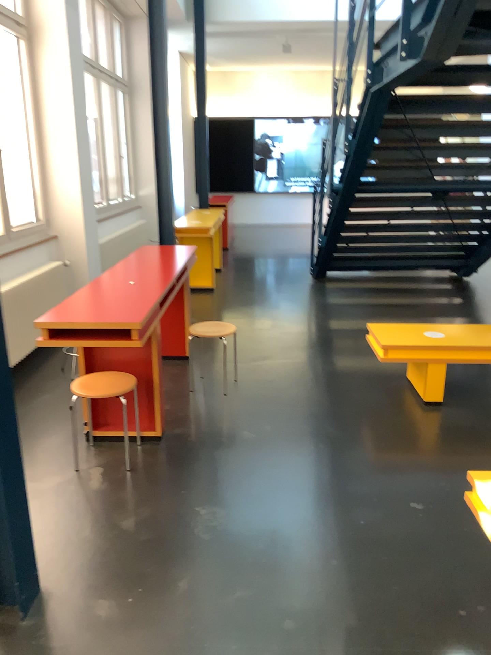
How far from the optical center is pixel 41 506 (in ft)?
8.62

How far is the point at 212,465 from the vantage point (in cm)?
299

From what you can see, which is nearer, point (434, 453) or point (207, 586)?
point (207, 586)

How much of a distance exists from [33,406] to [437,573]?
270 centimetres

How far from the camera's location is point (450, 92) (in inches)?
165

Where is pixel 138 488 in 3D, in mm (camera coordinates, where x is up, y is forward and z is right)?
(-858, 2773, -542)

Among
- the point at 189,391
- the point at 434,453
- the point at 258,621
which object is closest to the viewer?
the point at 258,621

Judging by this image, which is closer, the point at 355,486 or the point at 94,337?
the point at 94,337

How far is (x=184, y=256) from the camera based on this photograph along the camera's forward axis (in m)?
4.24

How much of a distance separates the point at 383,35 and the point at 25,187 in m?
3.10

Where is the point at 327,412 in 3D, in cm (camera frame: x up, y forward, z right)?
(-61, 362, 55)

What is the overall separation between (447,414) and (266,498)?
1585 mm

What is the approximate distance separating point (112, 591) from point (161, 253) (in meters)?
2.66

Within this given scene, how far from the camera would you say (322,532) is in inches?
96.2

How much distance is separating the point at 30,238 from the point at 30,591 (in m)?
3.40

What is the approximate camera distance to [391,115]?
4.61 m

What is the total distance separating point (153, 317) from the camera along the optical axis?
272 centimetres

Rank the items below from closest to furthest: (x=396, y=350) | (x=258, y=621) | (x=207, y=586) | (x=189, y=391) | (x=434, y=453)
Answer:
(x=258, y=621) → (x=207, y=586) → (x=434, y=453) → (x=396, y=350) → (x=189, y=391)

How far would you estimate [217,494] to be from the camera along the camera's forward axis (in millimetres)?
2727

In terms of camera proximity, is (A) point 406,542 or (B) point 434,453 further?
(B) point 434,453

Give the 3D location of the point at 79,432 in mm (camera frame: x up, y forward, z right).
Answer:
(-687, 3336, -1013)

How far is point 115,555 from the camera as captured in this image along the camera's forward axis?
2303mm

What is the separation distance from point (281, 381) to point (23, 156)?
2885mm
